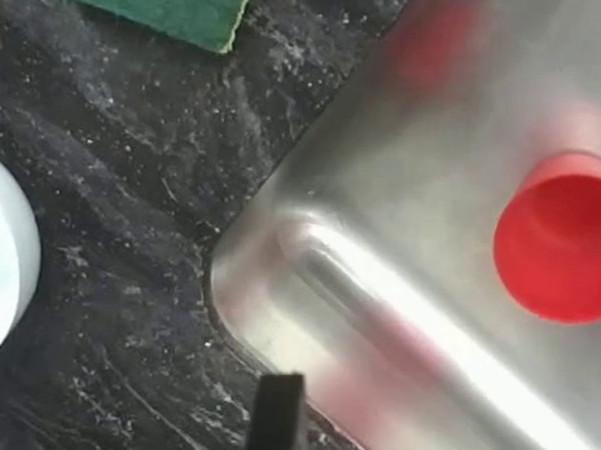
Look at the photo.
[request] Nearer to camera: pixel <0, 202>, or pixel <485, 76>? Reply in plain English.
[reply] For pixel <0, 202> versus pixel <485, 76>, closer to the camera is pixel <0, 202>.
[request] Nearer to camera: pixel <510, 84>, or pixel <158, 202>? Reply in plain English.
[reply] For pixel <510, 84> versus pixel <158, 202>, closer to the camera is pixel <158, 202>.
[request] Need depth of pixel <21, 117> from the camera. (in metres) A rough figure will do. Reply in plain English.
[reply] The z-distance from the camera to pixel <21, 117> is 0.44 m.
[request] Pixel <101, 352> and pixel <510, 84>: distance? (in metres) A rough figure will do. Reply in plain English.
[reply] Going straight from pixel <101, 352> to pixel <510, 84> covers 0.26 m.
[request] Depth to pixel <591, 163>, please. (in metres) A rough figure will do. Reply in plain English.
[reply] Pixel <591, 163> appears at a camera distance of 0.47 m.
